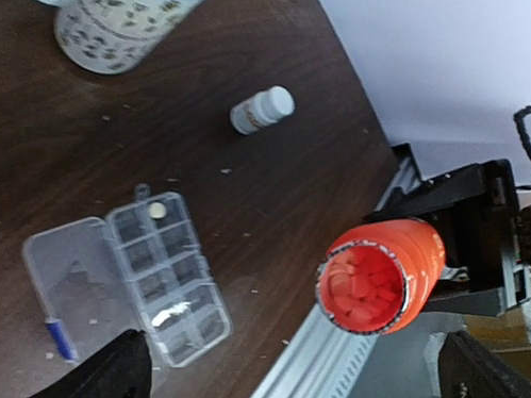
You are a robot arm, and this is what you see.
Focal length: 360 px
> Suppose the small white bottle at x=269, y=106 and the orange bottle at x=381, y=269 swapped positions. From the camera's view, which side of the small white bottle at x=269, y=106 would the orange bottle at x=381, y=269 sit on, left or right?
Left.
> If this photo were flipped upside down, would the small white bottle at x=269, y=106 appear above the orange bottle at x=381, y=269?
No.
> In the camera's image, would moving the orange bottle at x=381, y=269 straight to the left head it toward the small white bottle at x=269, y=106?
Yes.
